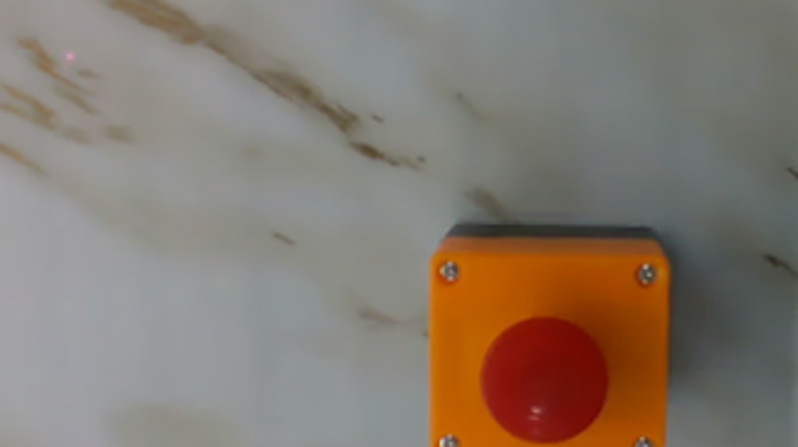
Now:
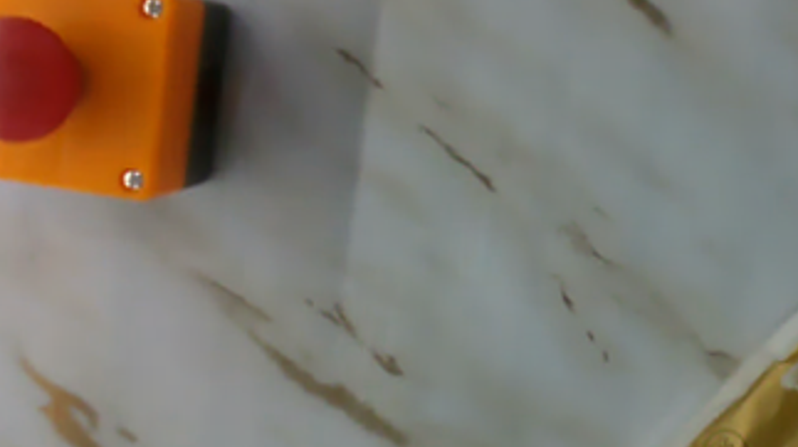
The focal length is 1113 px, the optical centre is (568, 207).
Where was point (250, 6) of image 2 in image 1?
[671, 226]
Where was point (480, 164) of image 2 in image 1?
out of view
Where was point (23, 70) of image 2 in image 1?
[560, 373]
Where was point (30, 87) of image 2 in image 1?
[568, 388]
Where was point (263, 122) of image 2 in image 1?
[695, 338]
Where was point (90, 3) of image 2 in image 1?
[586, 281]
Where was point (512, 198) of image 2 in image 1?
out of view
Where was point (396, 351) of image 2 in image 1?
out of view
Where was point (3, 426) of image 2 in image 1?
out of view
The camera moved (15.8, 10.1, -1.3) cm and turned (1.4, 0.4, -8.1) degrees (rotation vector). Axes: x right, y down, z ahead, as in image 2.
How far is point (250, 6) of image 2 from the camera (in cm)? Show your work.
In image 1: (671, 226)
Lens distortion: small
Corrected for the turn = (671, 226) rotated by (-1.4, -0.4, 8.1) degrees = (658, 267)
Parallax in x = 658 − 250 = 408 px
Pixels from centre = 658 − 568 = 90 px
Depth = (focal length × move right − pixels from centre × move ahead) / parallax = (1113 × 15.8 − 90 × (-1.3)) / 408 = (17585.4 − (-117)) / 408 = 17702.4 / 408 = 43.4 cm
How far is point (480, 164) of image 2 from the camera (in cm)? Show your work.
In image 1: out of view, so can't triangulate
Depth by eye ≈ 44.1 cm
